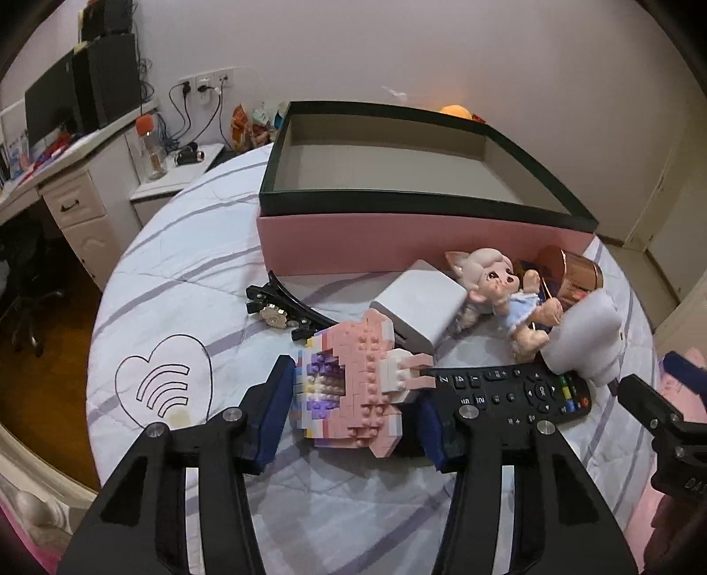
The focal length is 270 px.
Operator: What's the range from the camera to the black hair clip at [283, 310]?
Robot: The camera is 5.6 inches from the black hair clip at [283, 310].
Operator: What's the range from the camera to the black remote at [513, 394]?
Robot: The camera is 4.5 inches from the black remote at [513, 394].
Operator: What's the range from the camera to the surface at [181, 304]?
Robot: The camera is 5.7 inches from the surface at [181, 304].
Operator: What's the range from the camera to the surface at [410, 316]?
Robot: The camera is 5.2 inches from the surface at [410, 316].
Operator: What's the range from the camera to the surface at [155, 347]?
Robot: The camera is 4.9 inches from the surface at [155, 347].
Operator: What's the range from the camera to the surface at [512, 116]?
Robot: The camera is 37.3 inches from the surface at [512, 116].
